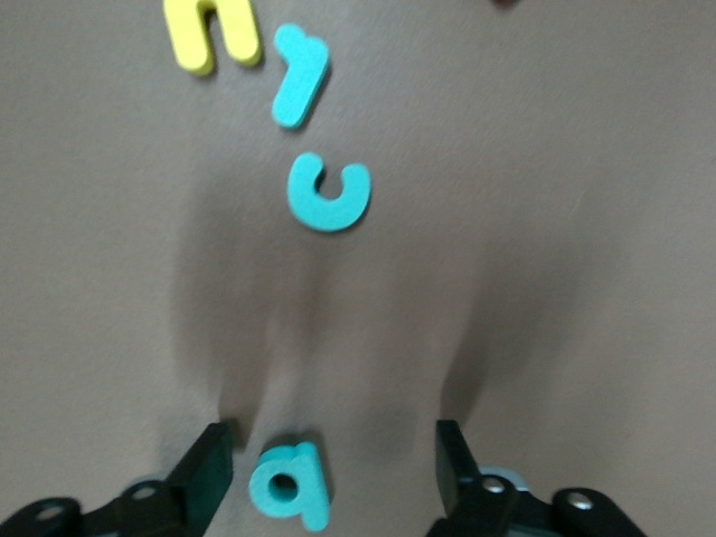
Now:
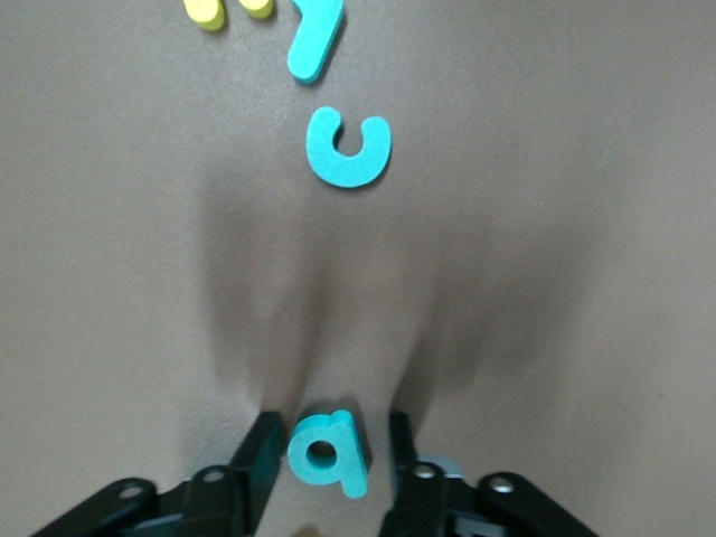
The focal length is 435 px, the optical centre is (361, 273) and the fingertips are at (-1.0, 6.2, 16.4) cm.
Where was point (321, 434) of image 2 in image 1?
[284, 466]
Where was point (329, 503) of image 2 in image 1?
[289, 535]
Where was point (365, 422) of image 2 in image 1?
[329, 454]
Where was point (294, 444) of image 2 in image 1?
[257, 476]
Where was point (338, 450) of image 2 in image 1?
[300, 483]
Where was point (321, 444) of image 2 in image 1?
[283, 476]
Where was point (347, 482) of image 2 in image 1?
[308, 515]
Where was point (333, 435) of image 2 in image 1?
[297, 468]
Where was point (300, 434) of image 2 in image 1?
[263, 466]
